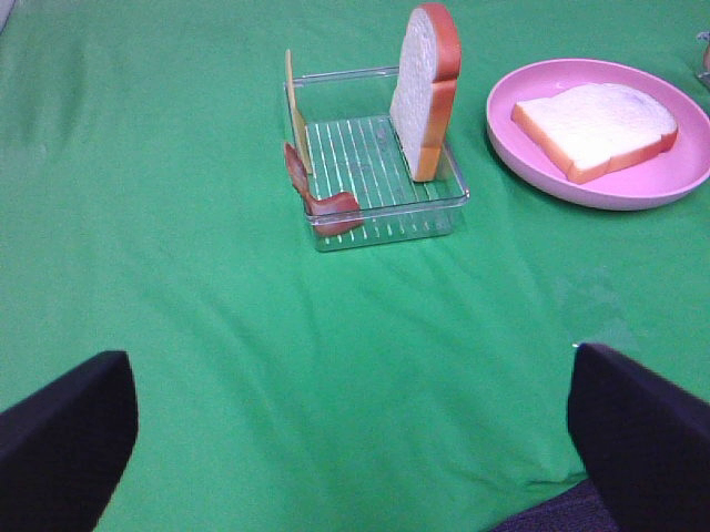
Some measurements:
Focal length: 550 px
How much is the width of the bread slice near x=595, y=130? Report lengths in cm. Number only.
13.1
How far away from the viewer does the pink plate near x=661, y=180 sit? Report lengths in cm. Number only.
50.8
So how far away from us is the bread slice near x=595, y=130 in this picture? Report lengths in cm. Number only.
51.5
